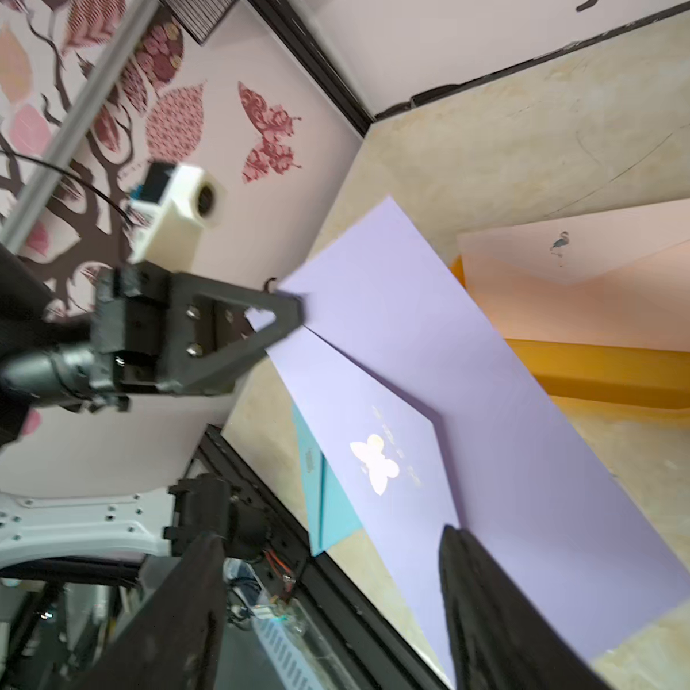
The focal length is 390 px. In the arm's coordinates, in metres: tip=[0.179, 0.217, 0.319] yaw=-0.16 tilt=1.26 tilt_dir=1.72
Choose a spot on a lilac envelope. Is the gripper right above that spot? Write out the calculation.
Lilac envelope: at (481, 418)
Where the gripper would land: (637, 628)
Gap right in the picture ≈ 0.007 m (measured in the arm's xy plane; from this camera angle, the point appears left of the landing spot)
Gap up in the picture ≈ 0.068 m
Picture right, in the arm's axes = (cos(yaw), sin(yaw)) = (cos(-0.16), sin(-0.16)) = (0.987, -0.159)
Picture up, in the arm's axes = (-sin(yaw), cos(yaw)) = (0.159, 0.987)
Move = gap right × picture right + gap up × picture up = 0.007 × (0.987, -0.159) + 0.068 × (0.159, 0.987) = (0.018, 0.066) m
Goal = tip + move = (0.179, 0.217) + (0.018, 0.066) = (0.197, 0.283) m
Length of the move = √(0.018² + 0.066²) = 0.068 m
Lined up (within 0.02 m)? 0.068 ≥ 0.02, so no
